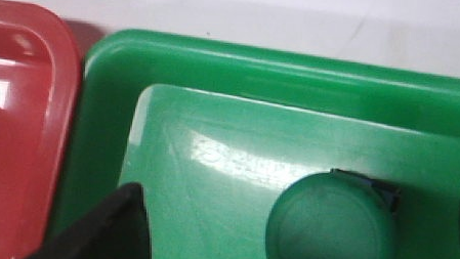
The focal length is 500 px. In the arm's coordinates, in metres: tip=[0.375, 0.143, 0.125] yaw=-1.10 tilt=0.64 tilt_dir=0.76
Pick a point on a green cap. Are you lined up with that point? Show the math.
Green cap: at (333, 241)
Going straight down, the gripper lands at: (334, 213)
Error right in the image ~ -0.001 m
Error up in the image ~ -0.007 m
Image right, in the arm's axes = (cos(yaw), sin(yaw)) = (cos(-1.10), sin(-1.10)) = (0.454, -0.891)
Image up, in the arm's axes = (-sin(yaw), cos(yaw)) = (0.891, 0.454)
Move = error right * image right + error up * image up = -0.001 * (0.454, -0.891) + (-0.007) * (0.891, 0.454) = (-0.007, -0.002) m
Goal = tip + move = (0.375, 0.143) + (-0.007, -0.002) = (0.368, 0.141) m
Length of the move = sqrt((-0.007)**2 + (-0.002)**2) = 0.007 m
Lined up (within 0.02 m)? 0.007 < 0.02, so yes
